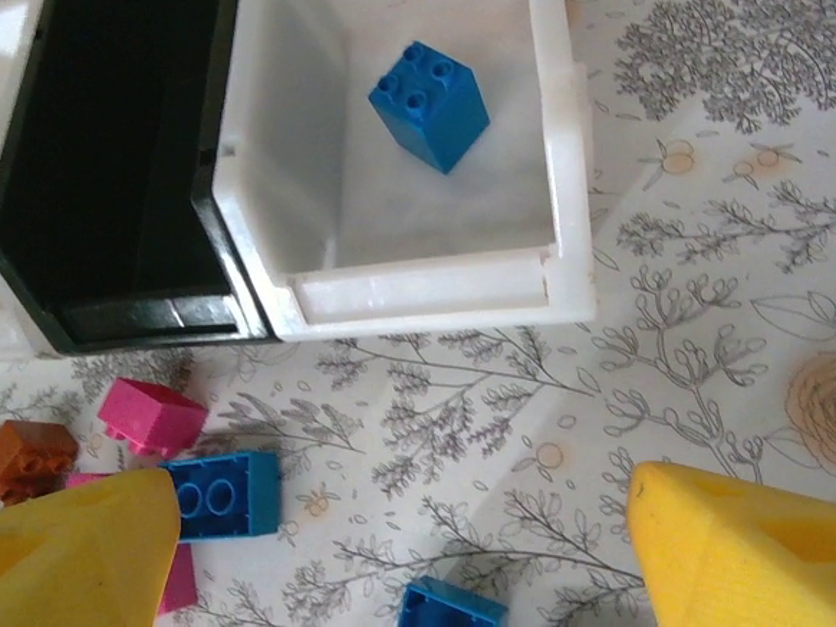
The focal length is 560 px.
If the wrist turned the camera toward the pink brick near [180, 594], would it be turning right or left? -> Left.
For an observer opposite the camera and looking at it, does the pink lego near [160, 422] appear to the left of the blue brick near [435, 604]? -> No.
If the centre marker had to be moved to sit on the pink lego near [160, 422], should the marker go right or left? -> Left.
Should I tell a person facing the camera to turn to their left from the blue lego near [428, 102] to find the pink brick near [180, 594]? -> No.
